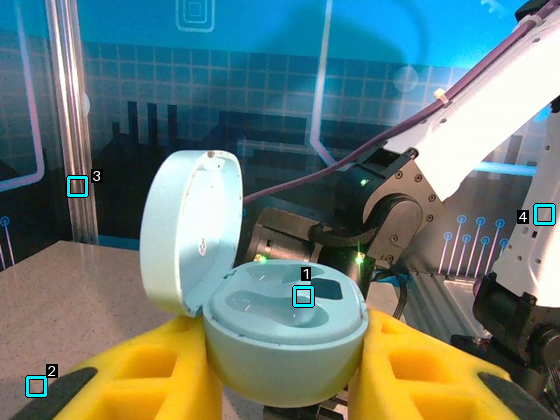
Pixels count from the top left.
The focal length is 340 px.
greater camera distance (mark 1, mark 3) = mark 3
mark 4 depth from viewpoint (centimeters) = 33.3
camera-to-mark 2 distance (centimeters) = 37.8
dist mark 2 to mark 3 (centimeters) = 46.3
